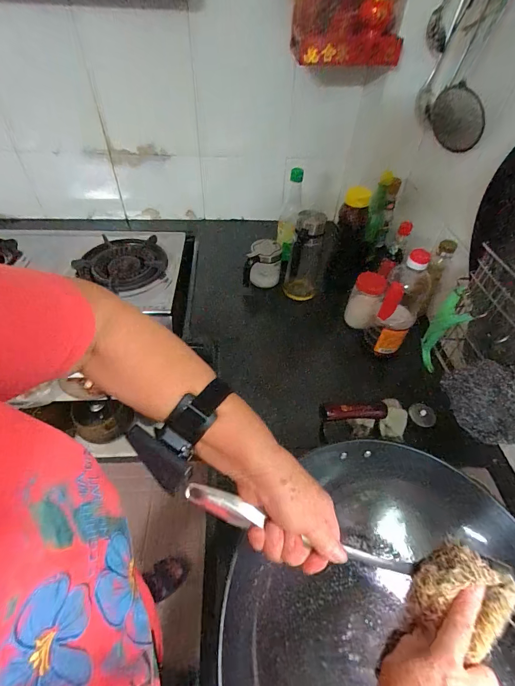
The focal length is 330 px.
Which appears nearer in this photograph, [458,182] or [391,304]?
[391,304]

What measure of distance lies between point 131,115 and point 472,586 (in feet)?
3.793

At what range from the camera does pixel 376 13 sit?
61.6cm

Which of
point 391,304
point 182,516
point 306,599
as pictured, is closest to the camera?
point 306,599

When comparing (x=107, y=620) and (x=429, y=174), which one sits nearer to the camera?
(x=107, y=620)

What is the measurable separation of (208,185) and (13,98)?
0.537 meters

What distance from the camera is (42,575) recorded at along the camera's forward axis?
7.81 inches

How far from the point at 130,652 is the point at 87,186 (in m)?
1.114

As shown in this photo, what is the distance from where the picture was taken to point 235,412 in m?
0.308

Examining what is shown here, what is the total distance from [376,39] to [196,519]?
1.374 metres

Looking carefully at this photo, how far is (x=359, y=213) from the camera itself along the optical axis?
0.729 metres

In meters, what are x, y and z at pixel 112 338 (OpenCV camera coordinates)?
(-0.127, -0.004, 0.287)

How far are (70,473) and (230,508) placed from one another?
14.5 centimetres

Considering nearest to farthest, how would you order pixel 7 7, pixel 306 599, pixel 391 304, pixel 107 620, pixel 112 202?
pixel 107 620 → pixel 306 599 → pixel 391 304 → pixel 7 7 → pixel 112 202

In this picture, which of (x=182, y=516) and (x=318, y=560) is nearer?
(x=318, y=560)

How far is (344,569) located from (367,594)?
0.141 feet

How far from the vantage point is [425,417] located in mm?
603

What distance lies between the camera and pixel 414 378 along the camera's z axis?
0.667 m

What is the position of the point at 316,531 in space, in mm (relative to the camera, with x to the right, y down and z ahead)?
(54, 172, 300)

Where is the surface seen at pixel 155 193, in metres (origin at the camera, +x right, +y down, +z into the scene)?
(-0.336, -0.492, 1.080)

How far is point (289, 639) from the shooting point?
0.408m

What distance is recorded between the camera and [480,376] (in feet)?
1.432

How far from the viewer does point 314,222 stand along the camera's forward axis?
668mm
